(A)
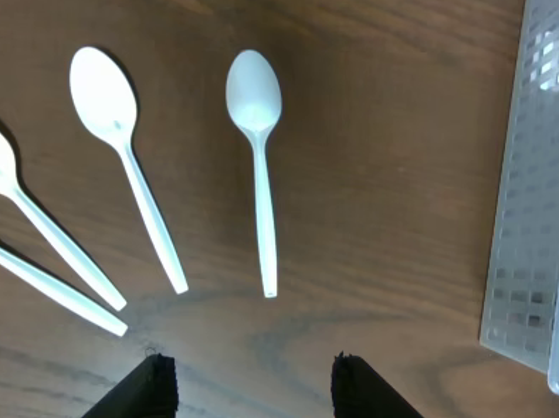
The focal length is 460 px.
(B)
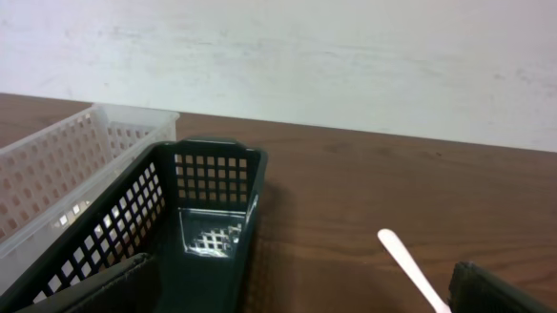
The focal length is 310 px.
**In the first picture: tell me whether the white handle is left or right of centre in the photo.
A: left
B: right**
A

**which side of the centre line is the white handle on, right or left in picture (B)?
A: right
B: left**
A

